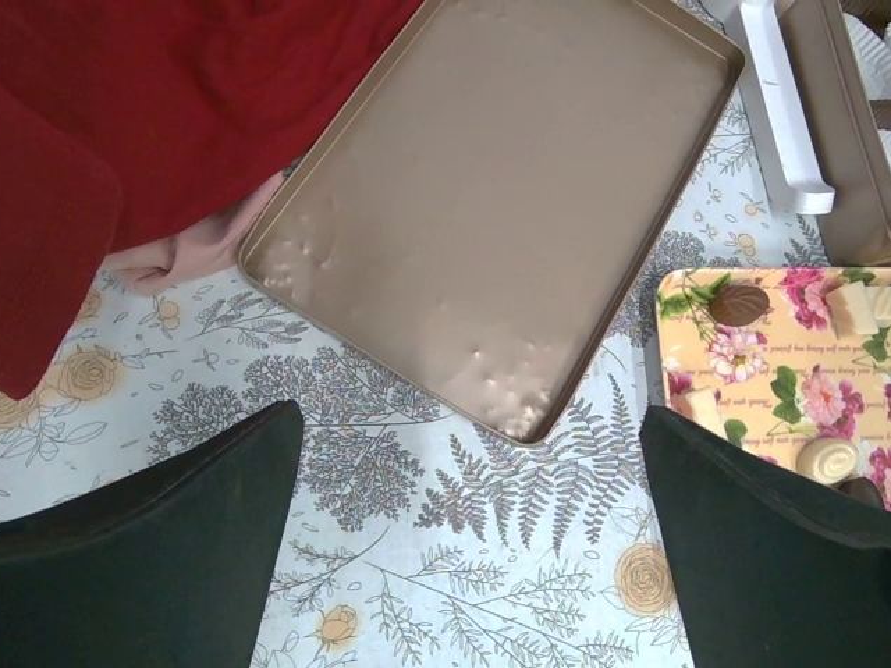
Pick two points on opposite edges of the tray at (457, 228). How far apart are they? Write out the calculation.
Actual span ~ 20.8 cm
Opposite edges: (362, 84), (646, 255)
Apparent span = sqrt((646 - 362)**2 + (255 - 84)**2) = 332 px
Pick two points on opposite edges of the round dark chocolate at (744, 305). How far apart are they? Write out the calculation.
Actual span ~ 3.7 cm
Opposite edges: (709, 305), (769, 305)
Apparent span = 769 - 709 = 60 px
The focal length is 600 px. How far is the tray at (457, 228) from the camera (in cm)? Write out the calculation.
Depth = focal length * actual span / apparent span = 600 * 20.8 / 332 = 37.6 cm
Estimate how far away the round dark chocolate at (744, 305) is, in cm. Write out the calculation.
Depth = focal length * actual span / apparent span = 600 * 3.7 / 60 = 37.0 cm
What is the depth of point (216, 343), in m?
0.327
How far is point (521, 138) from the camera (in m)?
0.386
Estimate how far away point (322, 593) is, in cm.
31.2
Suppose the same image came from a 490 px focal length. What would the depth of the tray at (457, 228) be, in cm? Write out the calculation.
Depth = focal length * actual span / apparent span = 490 * 20.8 / 332 = 30.7 cm
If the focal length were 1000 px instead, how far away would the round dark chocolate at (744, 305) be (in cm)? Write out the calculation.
Depth = focal length * actual span / apparent span = 1000 * 3.7 / 60 = 61.7 cm
